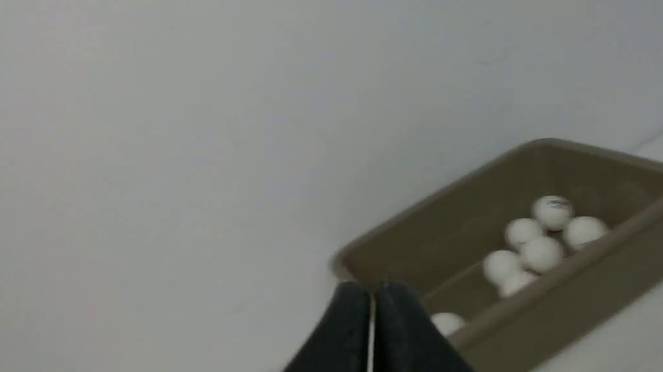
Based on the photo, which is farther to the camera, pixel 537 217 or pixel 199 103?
pixel 537 217

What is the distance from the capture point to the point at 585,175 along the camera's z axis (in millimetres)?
582

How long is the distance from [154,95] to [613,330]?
46.5 cm

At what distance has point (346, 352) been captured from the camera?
87 millimetres

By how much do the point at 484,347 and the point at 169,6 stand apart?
0.405 meters

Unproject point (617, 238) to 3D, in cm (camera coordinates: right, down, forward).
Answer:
(23.6, 4.3, 47.7)

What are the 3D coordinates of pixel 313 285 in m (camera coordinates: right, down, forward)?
(-0.019, 0.112, 0.660)

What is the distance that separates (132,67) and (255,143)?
0.135 m

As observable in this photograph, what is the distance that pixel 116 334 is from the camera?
0.602 m

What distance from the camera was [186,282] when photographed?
0.612 meters

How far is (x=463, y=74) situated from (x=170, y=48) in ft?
1.051

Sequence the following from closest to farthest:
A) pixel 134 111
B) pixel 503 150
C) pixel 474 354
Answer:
pixel 474 354 < pixel 134 111 < pixel 503 150

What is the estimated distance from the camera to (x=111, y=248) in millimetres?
580

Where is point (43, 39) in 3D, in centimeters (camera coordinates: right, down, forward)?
(-24.4, -12.5, 51.2)

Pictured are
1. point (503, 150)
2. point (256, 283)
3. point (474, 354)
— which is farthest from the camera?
point (503, 150)

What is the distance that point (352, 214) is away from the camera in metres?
0.656

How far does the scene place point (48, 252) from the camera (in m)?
0.561

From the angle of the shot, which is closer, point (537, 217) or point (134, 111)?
point (134, 111)

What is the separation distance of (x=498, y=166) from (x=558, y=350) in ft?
0.767

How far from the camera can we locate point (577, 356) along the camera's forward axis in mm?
495

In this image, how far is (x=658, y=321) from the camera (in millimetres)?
494

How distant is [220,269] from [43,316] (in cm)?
16.8

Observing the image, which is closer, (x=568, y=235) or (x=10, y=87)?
(x=10, y=87)
